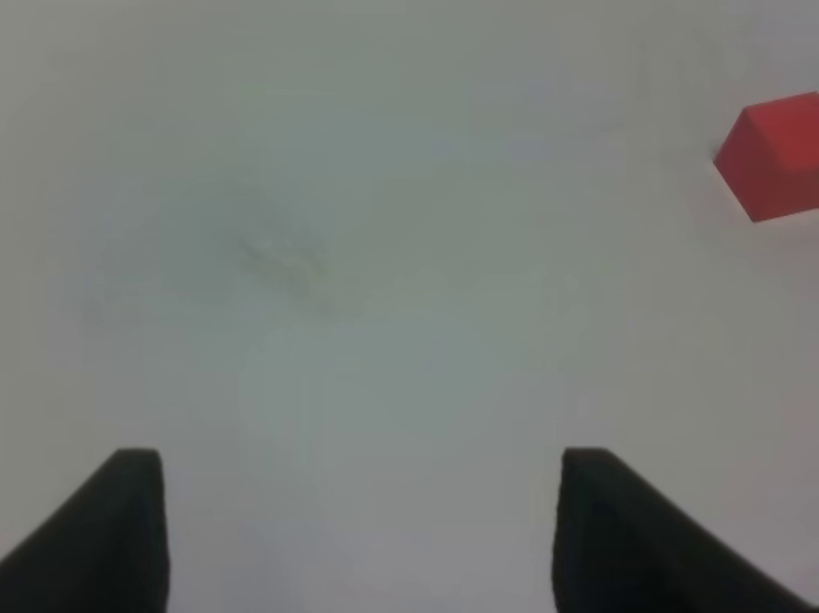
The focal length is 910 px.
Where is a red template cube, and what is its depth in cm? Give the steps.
Location: (766, 160)
Edge pixels: (766, 103), (766, 218)
Apparent span = 218 - 103 = 115 px
Physical span ≈ 5.4 cm
Depth = focal length × physical span / apparent span = 910 × 5.4 / 115 = 42.7 cm
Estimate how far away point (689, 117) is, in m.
0.479
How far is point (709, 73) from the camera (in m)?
0.498
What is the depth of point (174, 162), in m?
0.451
